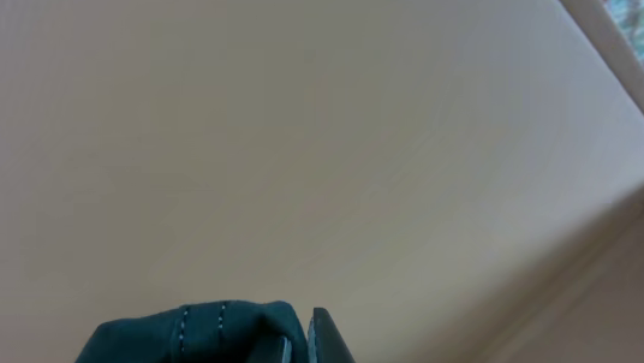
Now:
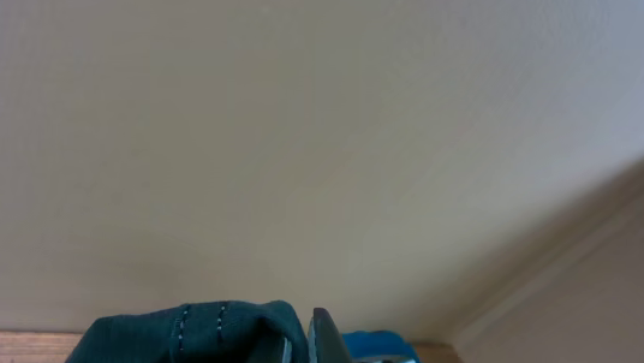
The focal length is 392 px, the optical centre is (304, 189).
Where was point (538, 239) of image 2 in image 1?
[530, 283]
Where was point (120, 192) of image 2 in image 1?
[117, 261]
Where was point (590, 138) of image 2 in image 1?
[566, 184]
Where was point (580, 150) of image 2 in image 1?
[559, 196]
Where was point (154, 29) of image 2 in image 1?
[151, 112]
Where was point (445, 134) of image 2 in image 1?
[427, 188]
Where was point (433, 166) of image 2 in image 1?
[419, 219]
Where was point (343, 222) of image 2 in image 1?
[335, 278]
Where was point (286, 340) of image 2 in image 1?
on the gripper
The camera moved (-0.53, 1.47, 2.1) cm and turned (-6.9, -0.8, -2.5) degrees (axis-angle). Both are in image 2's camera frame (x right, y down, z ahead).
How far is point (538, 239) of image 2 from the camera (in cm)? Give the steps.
Match in image 1: (530, 283)
Lens distortion: small
Corrected for the turn = (530, 283) rotated by (6.9, 0.8, 2.5) degrees = (529, 244)
Disparity in x = 529 − 538 = -9 px, too small to triangulate
Depth ≈ 76.7 cm
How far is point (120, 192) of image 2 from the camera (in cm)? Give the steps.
Match in image 1: (117, 261)
Lens distortion: small
Corrected for the turn = (117, 261) rotated by (6.9, 0.8, 2.5) degrees = (124, 205)
Disparity in y = 205 − 192 = 13 px
Pixels from centre = 205 − 189 = 16 px
Depth = (focal length × move down − pixels from centre × move ahead) ÷ disparity = (392 × 1.47 − 16 × 2.1) ÷ 13 = (576.24 − 33.6) ÷ 13 = 542.64 ÷ 13 = 41.7 cm
